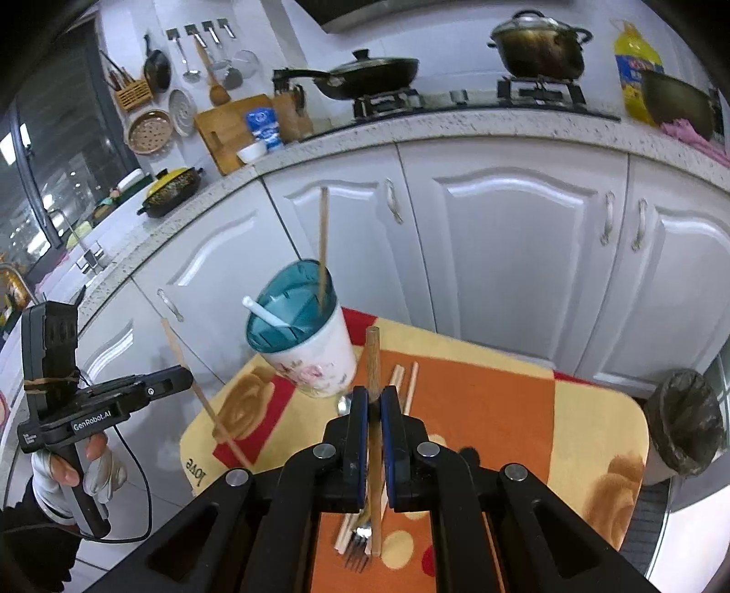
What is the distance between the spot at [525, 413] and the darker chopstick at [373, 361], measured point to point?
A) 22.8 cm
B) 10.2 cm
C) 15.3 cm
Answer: A) 22.8 cm
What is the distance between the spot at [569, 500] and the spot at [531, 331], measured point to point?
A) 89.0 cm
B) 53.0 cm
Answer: B) 53.0 cm
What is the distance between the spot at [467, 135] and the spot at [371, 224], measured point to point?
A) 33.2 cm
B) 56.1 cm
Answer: A) 33.2 cm
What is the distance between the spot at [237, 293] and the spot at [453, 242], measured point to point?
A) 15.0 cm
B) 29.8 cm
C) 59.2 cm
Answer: C) 59.2 cm
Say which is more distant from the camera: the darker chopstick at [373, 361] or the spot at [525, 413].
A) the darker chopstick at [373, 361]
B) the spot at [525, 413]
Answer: B) the spot at [525, 413]
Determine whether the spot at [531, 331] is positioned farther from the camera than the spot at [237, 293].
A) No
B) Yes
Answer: A) No
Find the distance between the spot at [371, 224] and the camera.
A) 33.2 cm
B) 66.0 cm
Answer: B) 66.0 cm
